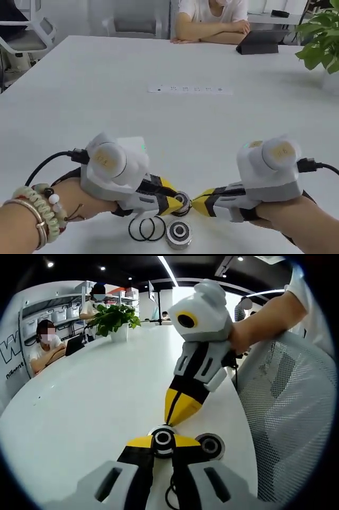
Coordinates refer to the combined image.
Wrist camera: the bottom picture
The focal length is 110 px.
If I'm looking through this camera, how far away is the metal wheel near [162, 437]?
The camera is separated from the metal wheel near [162, 437] by 12.6 centimeters.
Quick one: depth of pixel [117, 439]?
Pixel [117, 439] has a depth from the camera of 13.7 centimeters.
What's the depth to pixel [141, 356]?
The estimated depth of pixel [141, 356] from the camera is 41.1 centimeters.
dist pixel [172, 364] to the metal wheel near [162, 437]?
In the real scene, pixel [172, 364] and the metal wheel near [162, 437] are separated by 25.1 centimeters, point to point.
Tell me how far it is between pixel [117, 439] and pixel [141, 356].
Pixel [141, 356] lies at a distance from pixel [117, 439] of about 33.4 centimeters.
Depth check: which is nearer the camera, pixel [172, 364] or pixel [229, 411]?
Comparing how far pixel [172, 364] and pixel [229, 411] are from the camera, the nearer is pixel [229, 411].
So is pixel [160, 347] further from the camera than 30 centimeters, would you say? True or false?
true
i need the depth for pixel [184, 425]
The image puts pixel [184, 425] at a depth of 16.0 centimeters.
